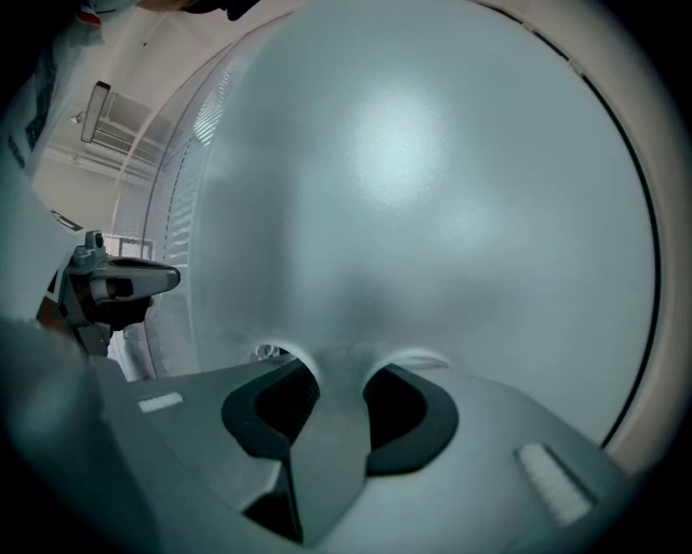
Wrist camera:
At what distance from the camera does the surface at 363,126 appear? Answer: That's 17 cm.
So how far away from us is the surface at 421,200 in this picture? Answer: About 16 cm.
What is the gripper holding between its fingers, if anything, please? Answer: Nothing that can be seen
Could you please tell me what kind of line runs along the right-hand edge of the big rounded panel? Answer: A dark curved line
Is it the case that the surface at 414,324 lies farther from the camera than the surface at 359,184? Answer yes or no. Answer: no
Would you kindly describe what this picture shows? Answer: A wide-angle view from a gripper with dark-edged openings faces a large, pale, frosted-looking rounded surface, with a grey and black mechanical device and part of a bright room at the left.
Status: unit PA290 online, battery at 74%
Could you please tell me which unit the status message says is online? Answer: PA290
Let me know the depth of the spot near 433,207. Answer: Its depth is about 16 cm.
